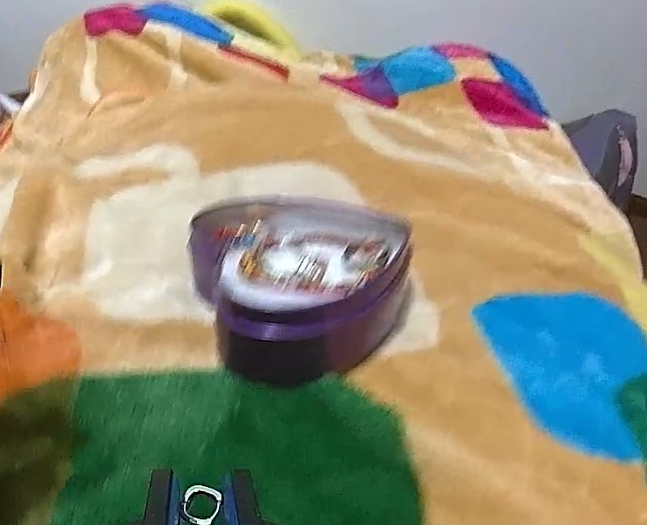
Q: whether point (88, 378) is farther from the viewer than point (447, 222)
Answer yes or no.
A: No
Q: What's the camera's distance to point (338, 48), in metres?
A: Estimated at 1.413 meters.
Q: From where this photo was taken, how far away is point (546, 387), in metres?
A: Roughly 0.189 meters.
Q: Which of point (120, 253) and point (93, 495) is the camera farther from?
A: Point (120, 253) is further.
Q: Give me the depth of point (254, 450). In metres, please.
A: Somewhere near 0.155 meters.
